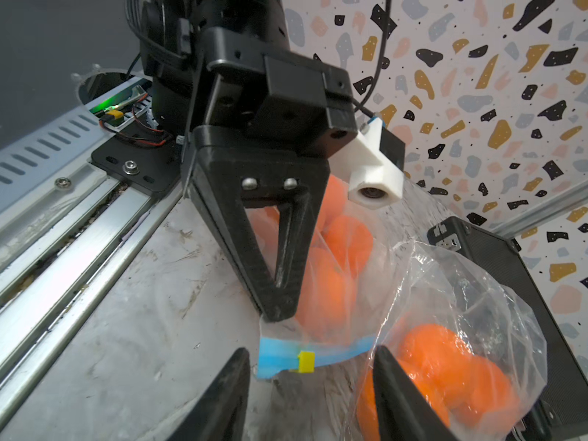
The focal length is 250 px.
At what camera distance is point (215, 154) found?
10.5 cm

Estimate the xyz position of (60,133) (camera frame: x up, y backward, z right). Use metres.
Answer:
(0.077, -0.253, -0.221)

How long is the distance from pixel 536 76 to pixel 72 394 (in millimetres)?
750

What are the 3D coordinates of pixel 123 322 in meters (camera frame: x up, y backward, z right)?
(-0.074, -0.203, -0.131)

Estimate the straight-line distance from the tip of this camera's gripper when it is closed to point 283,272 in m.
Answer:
0.043

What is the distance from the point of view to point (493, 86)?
0.461 m

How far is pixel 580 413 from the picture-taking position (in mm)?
310

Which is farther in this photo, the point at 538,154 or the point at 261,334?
the point at 538,154

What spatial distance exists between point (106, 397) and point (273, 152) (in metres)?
0.194

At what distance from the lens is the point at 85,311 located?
0.648 ft

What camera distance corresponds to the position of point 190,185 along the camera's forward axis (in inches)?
5.13

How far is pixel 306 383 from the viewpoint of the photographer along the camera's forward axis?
238mm

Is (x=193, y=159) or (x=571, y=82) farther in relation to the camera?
(x=571, y=82)

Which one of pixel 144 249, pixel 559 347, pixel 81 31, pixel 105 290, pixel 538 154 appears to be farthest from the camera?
pixel 538 154

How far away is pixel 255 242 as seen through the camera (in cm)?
11.5

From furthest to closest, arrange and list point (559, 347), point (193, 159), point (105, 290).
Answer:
point (559, 347), point (105, 290), point (193, 159)

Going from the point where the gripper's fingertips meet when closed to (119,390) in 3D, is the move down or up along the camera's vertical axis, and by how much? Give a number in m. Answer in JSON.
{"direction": "down", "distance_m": 0.061}

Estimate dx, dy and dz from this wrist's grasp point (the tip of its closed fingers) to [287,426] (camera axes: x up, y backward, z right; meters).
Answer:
(-0.115, -0.119, -0.013)

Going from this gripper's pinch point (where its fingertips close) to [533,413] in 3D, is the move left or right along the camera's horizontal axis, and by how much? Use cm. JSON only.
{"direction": "right", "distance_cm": 27.7}

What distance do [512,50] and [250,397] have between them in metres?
0.644

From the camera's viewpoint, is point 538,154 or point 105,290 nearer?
point 105,290

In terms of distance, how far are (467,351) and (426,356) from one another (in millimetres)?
48

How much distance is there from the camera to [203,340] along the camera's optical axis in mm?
220

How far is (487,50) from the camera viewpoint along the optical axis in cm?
42.9

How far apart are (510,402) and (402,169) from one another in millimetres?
233

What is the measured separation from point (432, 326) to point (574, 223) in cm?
60.5

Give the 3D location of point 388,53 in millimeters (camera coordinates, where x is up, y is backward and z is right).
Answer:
(309, -474, 188)
